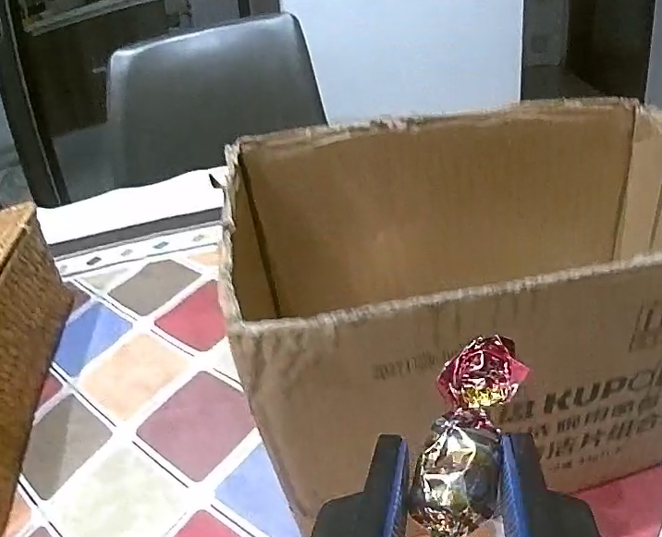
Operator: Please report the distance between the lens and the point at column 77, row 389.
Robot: The camera is 37.8 cm from the point at column 77, row 389.
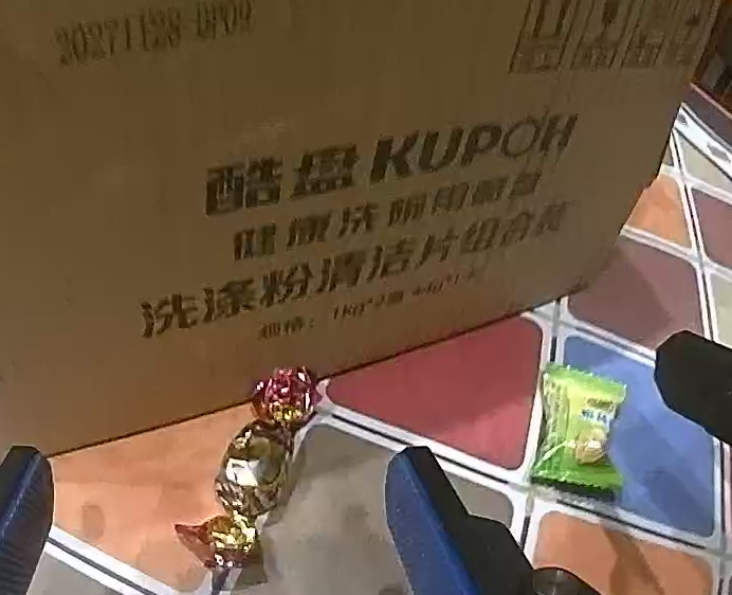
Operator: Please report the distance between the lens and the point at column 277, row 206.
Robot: The camera is 13.7 cm from the point at column 277, row 206.
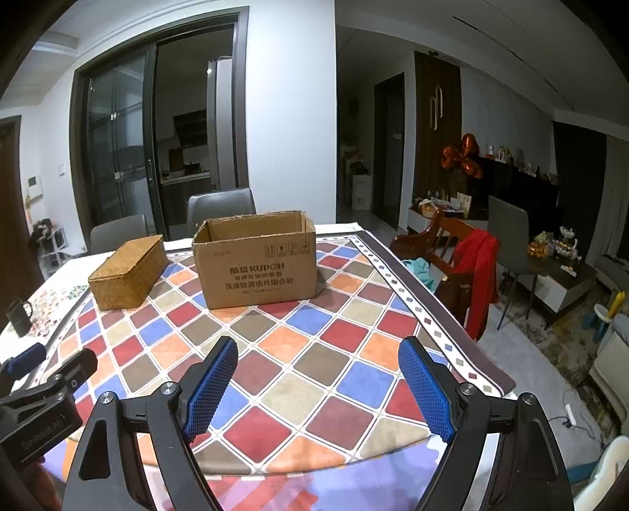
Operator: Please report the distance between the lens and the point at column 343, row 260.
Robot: The camera is 66.8 cm from the point at column 343, row 260.
